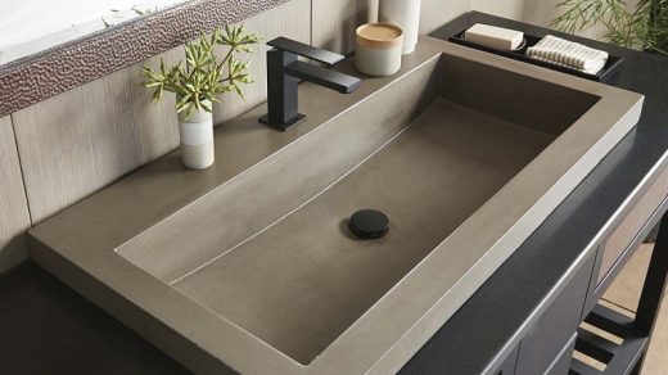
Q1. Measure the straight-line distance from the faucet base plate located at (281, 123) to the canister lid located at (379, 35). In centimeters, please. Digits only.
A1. 30

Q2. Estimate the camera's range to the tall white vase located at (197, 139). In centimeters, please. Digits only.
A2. 202

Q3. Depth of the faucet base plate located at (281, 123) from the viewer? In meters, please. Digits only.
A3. 2.16

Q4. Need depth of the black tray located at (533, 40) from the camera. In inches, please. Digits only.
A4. 101

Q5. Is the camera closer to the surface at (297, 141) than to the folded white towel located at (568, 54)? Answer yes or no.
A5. yes

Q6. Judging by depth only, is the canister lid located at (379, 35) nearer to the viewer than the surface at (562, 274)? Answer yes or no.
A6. no

